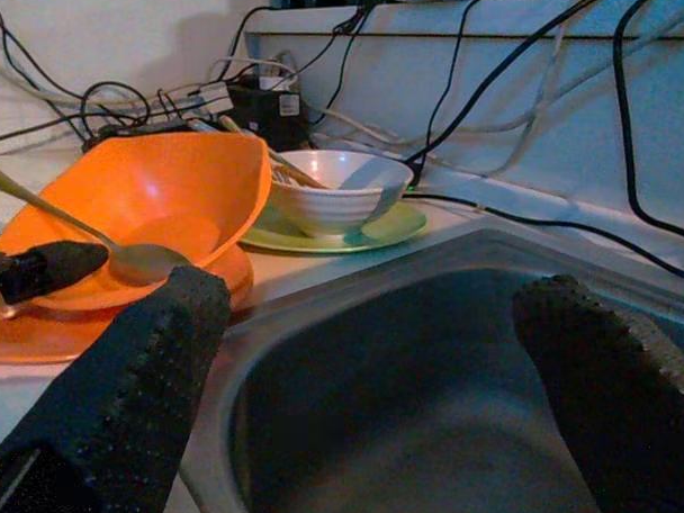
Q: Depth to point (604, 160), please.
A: The z-distance from the camera to point (604, 160) is 44.0 centimetres.
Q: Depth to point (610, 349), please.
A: The z-distance from the camera to point (610, 349) is 7.4 centimetres.
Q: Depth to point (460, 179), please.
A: The z-distance from the camera to point (460, 179) is 57.5 centimetres.
